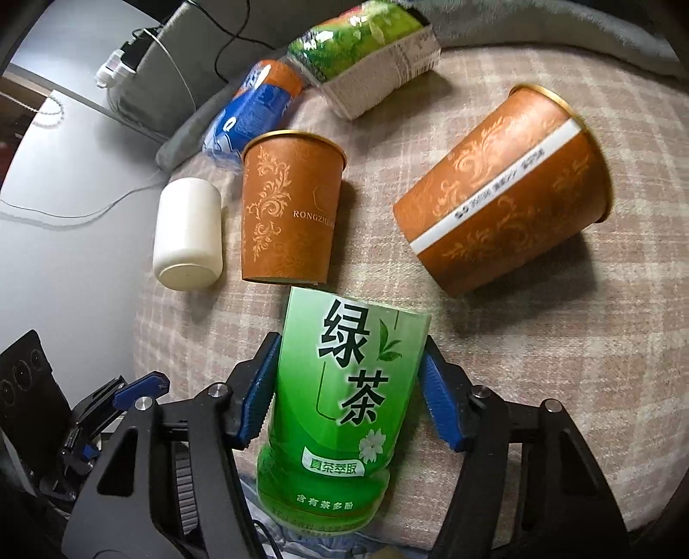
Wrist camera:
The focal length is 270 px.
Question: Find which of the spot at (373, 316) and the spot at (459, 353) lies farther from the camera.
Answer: spot at (459, 353)

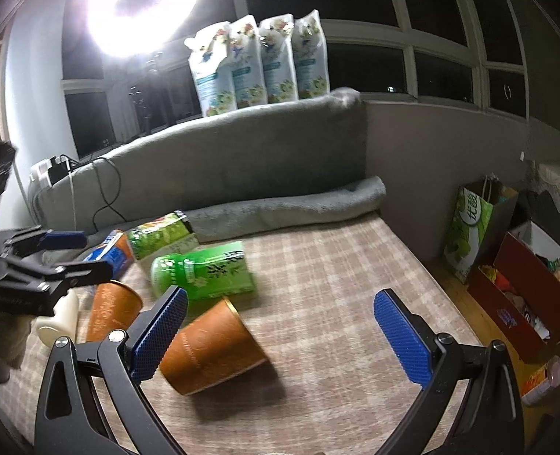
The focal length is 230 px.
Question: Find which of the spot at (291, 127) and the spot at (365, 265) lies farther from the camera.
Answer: spot at (291, 127)

